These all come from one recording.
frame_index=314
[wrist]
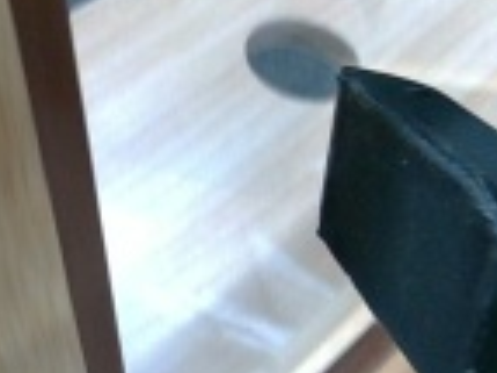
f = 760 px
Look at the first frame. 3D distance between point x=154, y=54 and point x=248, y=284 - 11.2 cm
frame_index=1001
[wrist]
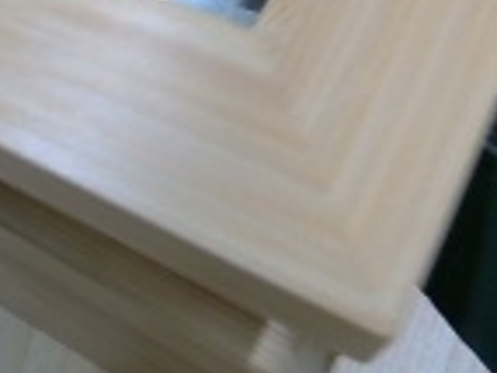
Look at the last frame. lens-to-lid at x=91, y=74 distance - 8.2 cm
